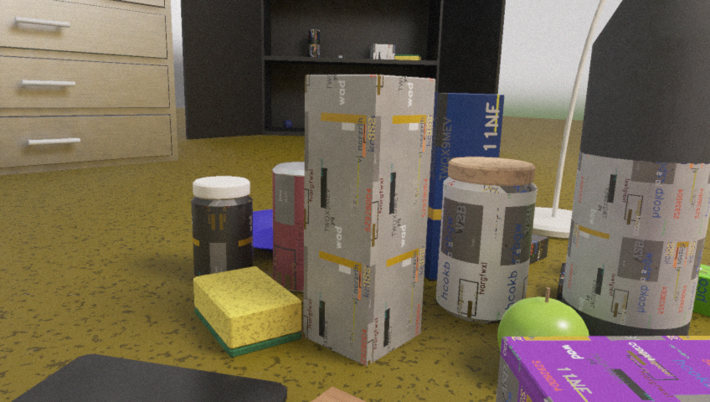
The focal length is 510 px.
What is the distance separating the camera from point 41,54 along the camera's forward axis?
1.103 meters

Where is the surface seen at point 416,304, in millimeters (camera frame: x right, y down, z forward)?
(49, 83, 405)

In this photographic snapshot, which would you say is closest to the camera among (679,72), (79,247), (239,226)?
(679,72)

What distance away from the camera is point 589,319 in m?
0.369

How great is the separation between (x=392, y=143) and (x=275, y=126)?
2198 mm

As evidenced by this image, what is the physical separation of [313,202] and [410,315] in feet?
0.392

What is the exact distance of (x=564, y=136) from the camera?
0.738 m

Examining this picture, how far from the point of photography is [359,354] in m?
0.368

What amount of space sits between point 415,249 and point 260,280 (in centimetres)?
13.8

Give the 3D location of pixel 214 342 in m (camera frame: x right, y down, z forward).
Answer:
(-0.109, 0.111, 0.394)

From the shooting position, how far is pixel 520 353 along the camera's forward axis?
253 mm

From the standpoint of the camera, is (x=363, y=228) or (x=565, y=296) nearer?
(x=363, y=228)

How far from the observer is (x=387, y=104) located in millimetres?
335

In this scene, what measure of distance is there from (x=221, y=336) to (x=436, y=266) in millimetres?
242

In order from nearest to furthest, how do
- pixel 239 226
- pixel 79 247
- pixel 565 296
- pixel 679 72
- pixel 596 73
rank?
pixel 679 72
pixel 596 73
pixel 565 296
pixel 239 226
pixel 79 247

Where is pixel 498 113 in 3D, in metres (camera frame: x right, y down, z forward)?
(0.146, -0.089, 0.516)

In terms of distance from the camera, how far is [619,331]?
0.355 m

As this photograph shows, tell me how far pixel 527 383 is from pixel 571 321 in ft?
0.378

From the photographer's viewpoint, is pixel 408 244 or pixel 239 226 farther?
pixel 239 226

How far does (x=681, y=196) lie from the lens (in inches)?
12.96

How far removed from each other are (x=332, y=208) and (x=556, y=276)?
0.320m

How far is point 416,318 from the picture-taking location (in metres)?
0.409

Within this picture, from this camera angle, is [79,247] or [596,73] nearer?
[596,73]
